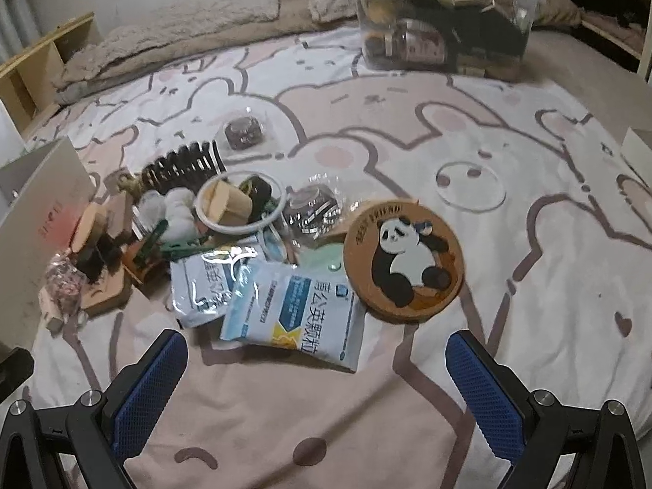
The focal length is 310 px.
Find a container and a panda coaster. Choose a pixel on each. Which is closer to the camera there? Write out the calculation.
Container: at (418, 19), depth ≈ 40.9 cm
Panda coaster: at (402, 255), depth ≈ 22.5 cm
Compare the depths: 22.5 < 40.9
Closer: panda coaster
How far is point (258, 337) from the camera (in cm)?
19.5
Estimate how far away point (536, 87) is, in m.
0.421
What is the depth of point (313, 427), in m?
0.170
